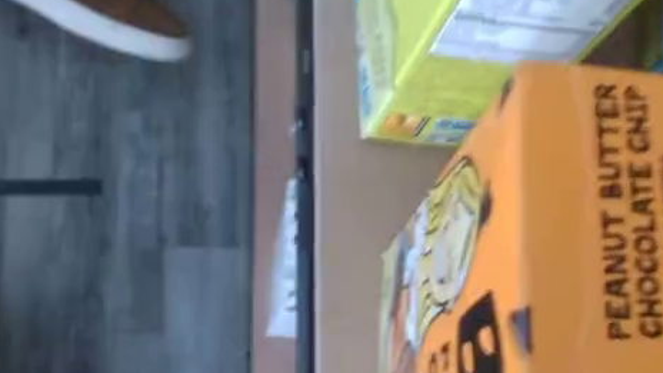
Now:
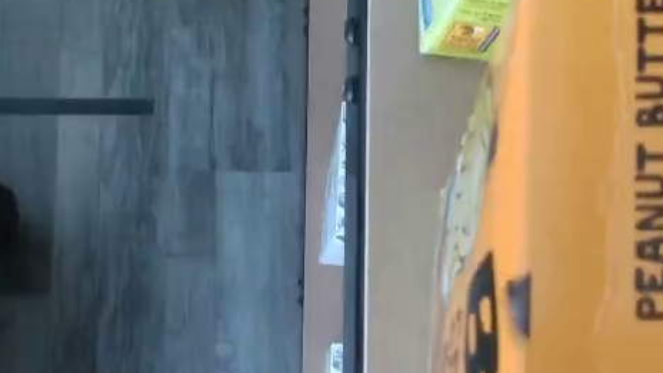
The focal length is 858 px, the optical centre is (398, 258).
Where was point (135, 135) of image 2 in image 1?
[83, 213]
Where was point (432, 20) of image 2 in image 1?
[371, 110]
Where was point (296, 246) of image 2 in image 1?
[243, 319]
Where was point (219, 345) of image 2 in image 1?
out of view
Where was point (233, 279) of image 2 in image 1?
[181, 353]
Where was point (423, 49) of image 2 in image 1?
[363, 134]
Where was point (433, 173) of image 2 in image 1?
[375, 239]
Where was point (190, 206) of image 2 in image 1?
[138, 283]
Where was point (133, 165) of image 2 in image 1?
[81, 243]
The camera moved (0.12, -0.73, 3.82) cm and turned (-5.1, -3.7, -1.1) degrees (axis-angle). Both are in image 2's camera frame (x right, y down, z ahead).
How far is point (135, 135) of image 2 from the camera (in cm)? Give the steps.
Same point in image 1: (83, 213)
Lens distortion: small
With the camera's turn undone = (83, 213) rotated by (5.1, 3.7, 1.1) degrees = (144, 132)
Disparity in x = 144 - 135 = 9 px, too small to triangulate
Depth ≈ 100.3 cm
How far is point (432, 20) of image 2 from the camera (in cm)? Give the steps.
Same point in image 1: (371, 110)
Lens distortion: small
With the camera's turn undone = (371, 110) rotated by (5.1, 3.7, 1.1) degrees = (430, 30)
Disparity in y = 30 - 20 = 10 px
Pixels from centre = 30 - 258 = -228 px
Depth = (focal length · move down - pixels from centre · move ahead) / disparity = (858 · (-0.73) - (-228) · 3.82) / 10 = (-626.34 - (-870.96)) / 10 = 244.62 / 10 = 24.5 cm
